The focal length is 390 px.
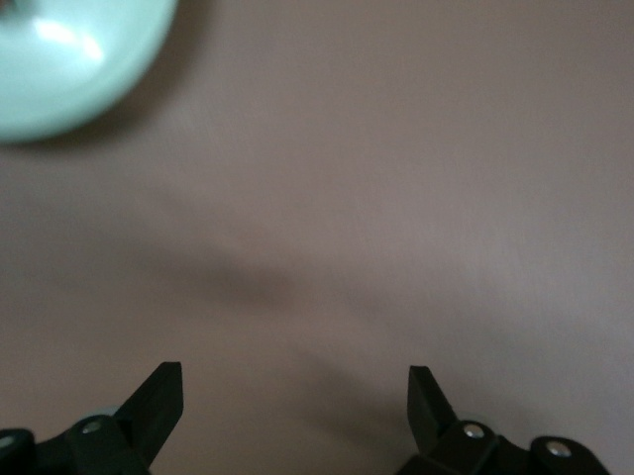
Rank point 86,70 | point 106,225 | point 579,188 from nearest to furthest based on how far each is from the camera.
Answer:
point 86,70 < point 106,225 < point 579,188

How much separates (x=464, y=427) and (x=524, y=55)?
0.758ft

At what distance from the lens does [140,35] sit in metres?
0.20

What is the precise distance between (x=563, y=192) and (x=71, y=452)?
0.28 m

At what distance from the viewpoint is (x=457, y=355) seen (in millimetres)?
259

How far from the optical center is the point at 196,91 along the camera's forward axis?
225 mm

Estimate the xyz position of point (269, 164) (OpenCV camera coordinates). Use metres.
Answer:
(-0.031, -0.047, 0.234)

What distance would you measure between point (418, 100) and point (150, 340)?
0.739ft

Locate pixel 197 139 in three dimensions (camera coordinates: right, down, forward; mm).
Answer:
(-73, -61, 228)

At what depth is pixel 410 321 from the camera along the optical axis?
253mm

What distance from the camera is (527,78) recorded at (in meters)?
0.24

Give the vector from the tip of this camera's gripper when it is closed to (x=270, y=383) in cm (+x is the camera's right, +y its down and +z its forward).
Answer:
(-2.2, 3.1, 8.7)

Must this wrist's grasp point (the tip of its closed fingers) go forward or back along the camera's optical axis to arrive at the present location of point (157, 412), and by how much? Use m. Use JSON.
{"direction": "back", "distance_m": 0.036}

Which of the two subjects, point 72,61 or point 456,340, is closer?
point 72,61

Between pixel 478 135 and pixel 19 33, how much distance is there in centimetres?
27.1

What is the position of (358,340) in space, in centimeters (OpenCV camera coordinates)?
(2.5, 6.5, 25.2)

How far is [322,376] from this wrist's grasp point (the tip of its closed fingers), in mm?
94

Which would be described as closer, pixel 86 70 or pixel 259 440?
pixel 86 70

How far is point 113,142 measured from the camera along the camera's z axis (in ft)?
0.74

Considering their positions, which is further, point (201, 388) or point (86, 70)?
point (201, 388)

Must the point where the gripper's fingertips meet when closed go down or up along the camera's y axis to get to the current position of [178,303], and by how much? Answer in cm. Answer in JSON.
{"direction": "up", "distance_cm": 2.4}

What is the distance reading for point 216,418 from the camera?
0.822 feet

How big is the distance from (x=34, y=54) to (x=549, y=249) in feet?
1.09

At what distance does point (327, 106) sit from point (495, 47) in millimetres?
112

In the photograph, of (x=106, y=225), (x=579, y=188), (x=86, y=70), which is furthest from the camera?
(x=579, y=188)

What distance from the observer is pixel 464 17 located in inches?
9.17

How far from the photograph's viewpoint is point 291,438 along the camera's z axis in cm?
25.7
